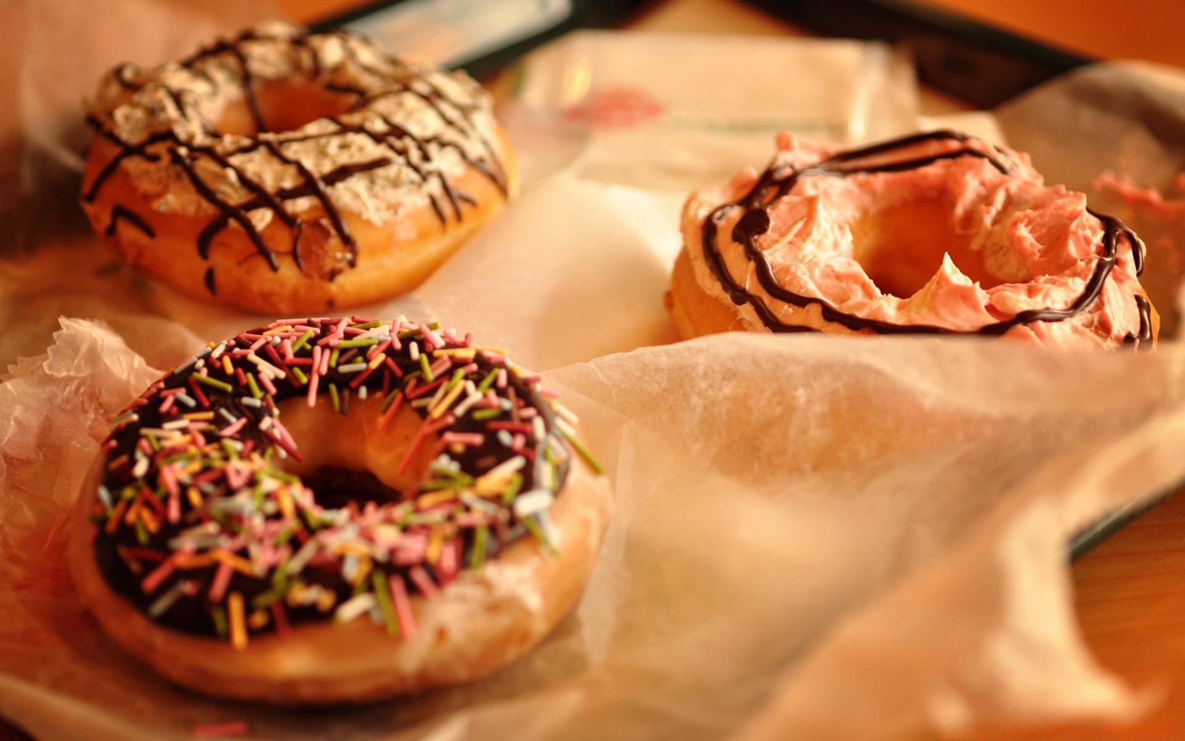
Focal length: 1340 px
Could you estimate how far the pink frosted donut at (908, 248) is from the camera? Looking through the camera, the pink frosted donut at (908, 248) is about 284mm away.
Could you estimate how far the glazed donut ring at (338, 541) is from the camera? Looking through the camera, the glazed donut ring at (338, 541) is about 202mm away.
What is the true length of the glazed donut ring at (338, 541), not its size in pixels? The span of the glazed donut ring at (338, 541) along its longest direction is 84mm.
Tell me how long the pink frosted donut at (908, 248) is, end to end. Based on the photo, the length of the pink frosted donut at (908, 248) is estimated at 91mm.
What is the true 3D distance from the glazed donut ring at (338, 541) to the pink frosted donut at (908, 248)? The direct distance between the glazed donut ring at (338, 541) and the pink frosted donut at (908, 248) works out to 143mm.
